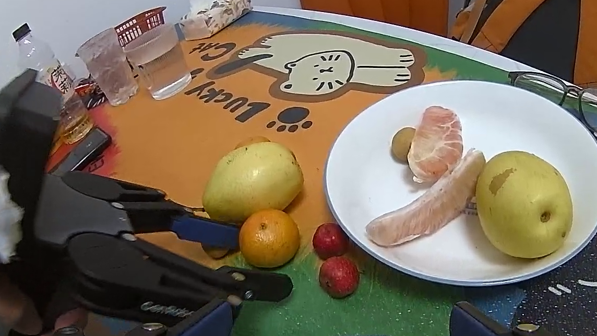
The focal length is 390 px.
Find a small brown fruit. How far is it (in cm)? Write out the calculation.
Pixel: (402, 139)
Opposite edges: (396, 160), (405, 127)
Size in pixels = √((405 - 396)² + (160 - 127)²) = 34 px
Actual size ≈ 2.8 cm
Depth = focal length · actual size / size in pixels = 390 · 2.8 / 34 = 32.1 cm
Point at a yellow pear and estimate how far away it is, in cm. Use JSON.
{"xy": [522, 211], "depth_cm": 19.3}
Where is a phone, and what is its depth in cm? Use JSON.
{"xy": [85, 148], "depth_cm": 48.3}
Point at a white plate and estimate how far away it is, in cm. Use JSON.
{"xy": [546, 113], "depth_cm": 27.9}
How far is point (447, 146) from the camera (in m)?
0.280
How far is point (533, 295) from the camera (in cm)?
22.0
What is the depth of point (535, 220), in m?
0.190
